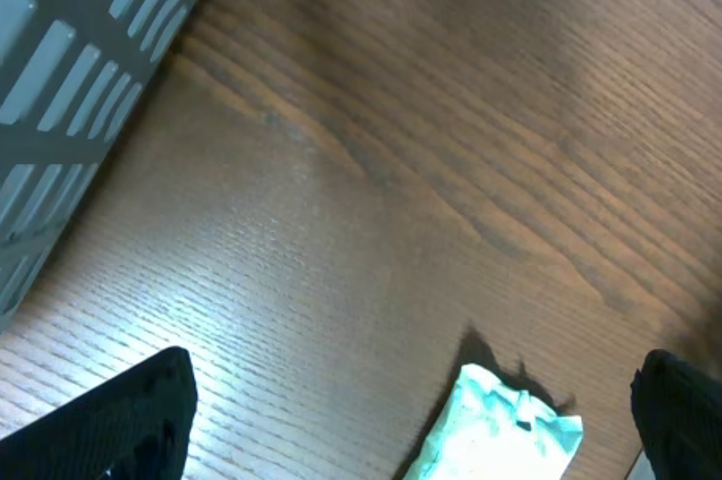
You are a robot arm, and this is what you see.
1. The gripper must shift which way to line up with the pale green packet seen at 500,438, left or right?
Right.
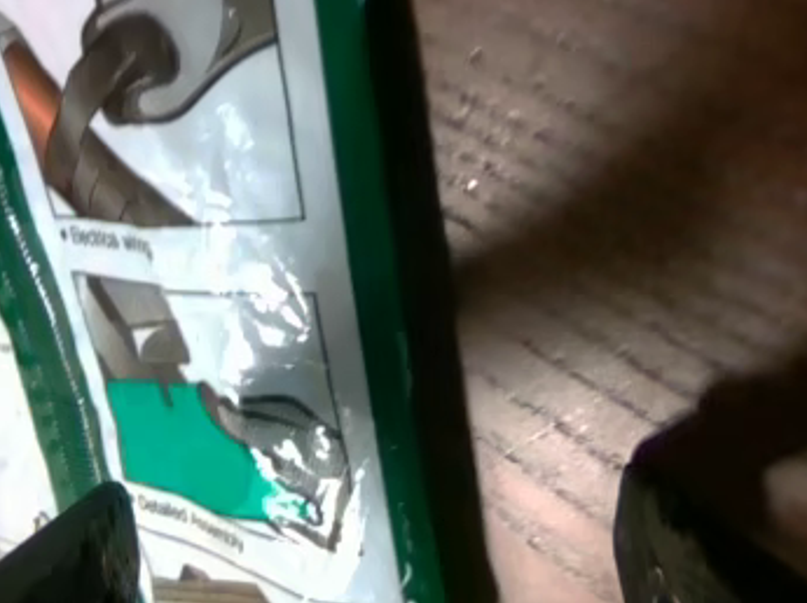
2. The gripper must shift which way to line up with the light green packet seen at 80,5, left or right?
Left.
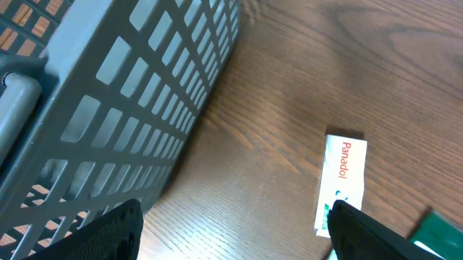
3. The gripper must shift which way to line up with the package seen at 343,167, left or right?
Right.
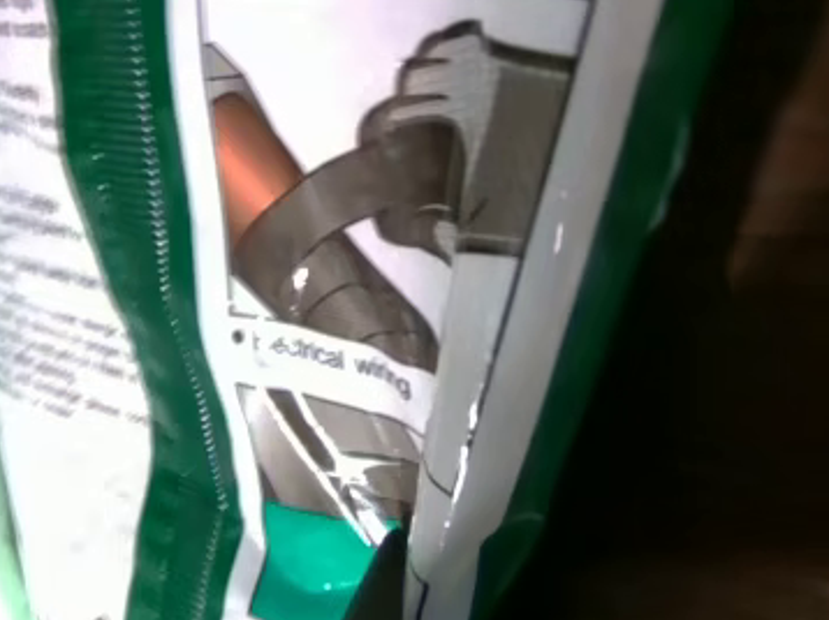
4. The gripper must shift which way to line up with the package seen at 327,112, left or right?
Left.
